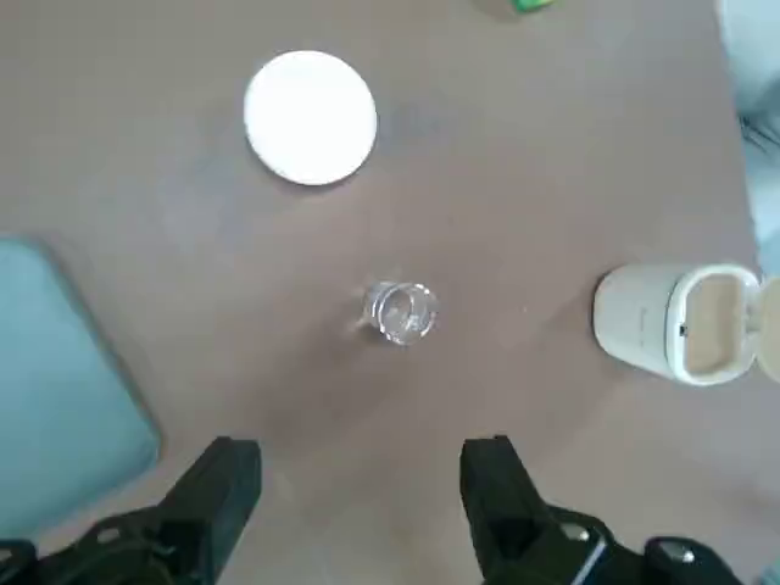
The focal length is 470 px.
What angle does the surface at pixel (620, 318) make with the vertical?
4 deg

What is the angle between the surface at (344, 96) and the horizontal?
39 deg

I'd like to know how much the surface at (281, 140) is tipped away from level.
21 deg

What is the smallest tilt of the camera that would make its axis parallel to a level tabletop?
71 deg

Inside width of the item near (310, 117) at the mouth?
4.2 in

